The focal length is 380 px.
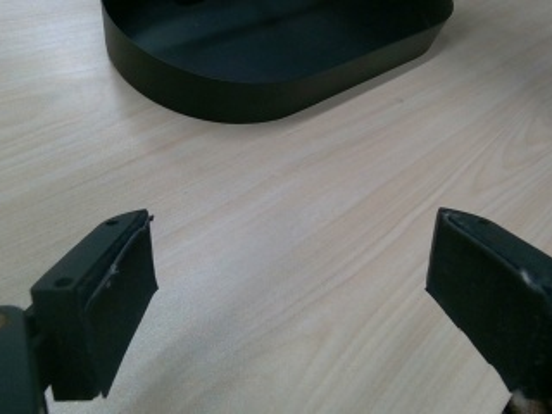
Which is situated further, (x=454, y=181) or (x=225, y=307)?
(x=454, y=181)

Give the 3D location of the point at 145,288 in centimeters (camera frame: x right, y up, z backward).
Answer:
(-3.2, -2.0, -9.0)

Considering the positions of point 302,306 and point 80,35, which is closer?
point 302,306

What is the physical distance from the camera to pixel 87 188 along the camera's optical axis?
0.559ft

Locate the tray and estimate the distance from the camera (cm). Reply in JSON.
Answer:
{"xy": [269, 68], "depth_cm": 25.3}

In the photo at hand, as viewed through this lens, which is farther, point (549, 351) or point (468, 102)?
point (468, 102)

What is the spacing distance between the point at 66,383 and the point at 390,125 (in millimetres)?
235

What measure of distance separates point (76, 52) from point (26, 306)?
0.507 feet

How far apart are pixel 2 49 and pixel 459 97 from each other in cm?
30.8

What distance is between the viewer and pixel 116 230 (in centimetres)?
8.2

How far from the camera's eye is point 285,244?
0.595 feet

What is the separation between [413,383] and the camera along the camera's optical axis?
0.159 meters

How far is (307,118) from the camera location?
23.5 centimetres

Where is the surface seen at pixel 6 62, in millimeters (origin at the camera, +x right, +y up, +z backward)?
(-151, 80, -199)

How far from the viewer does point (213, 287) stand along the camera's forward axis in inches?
6.32

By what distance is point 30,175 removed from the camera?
0.167 metres

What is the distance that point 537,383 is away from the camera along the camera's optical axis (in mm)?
71

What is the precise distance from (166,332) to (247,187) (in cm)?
8.2
